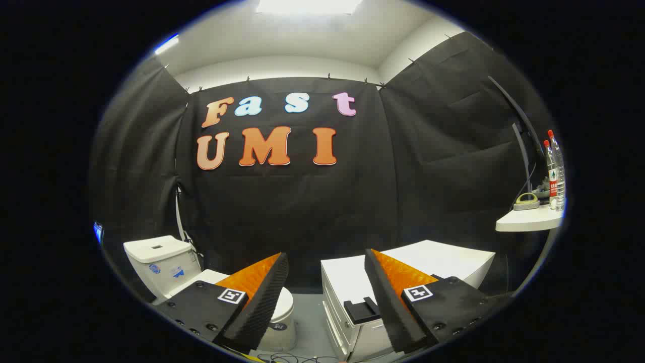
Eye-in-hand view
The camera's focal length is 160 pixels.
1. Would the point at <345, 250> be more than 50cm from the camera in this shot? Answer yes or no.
Yes.
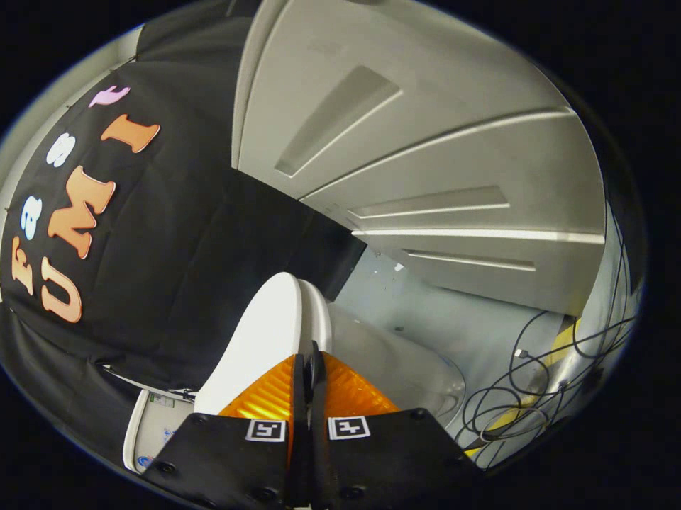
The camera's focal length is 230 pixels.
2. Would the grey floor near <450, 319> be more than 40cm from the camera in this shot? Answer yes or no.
Yes.
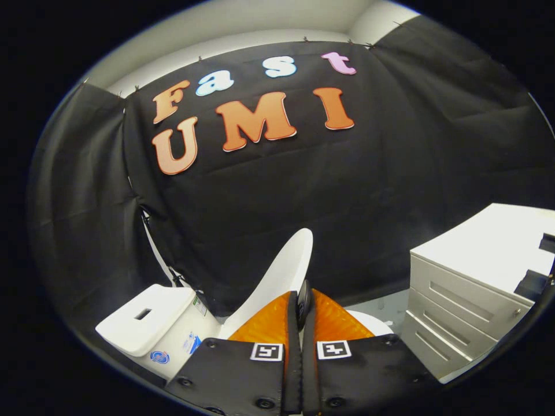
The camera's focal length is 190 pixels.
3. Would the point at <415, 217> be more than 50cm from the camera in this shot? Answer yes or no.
Yes.
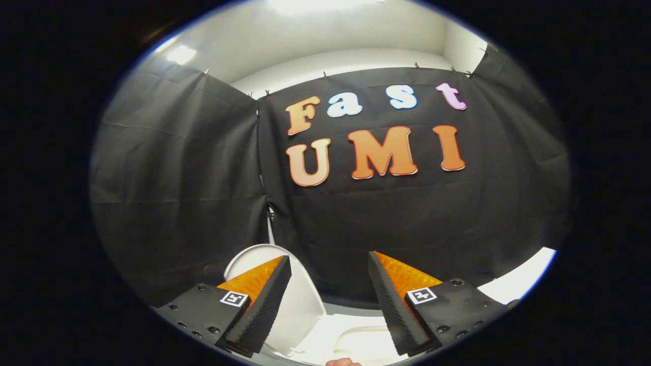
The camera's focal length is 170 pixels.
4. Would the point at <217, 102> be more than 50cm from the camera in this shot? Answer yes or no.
Yes.
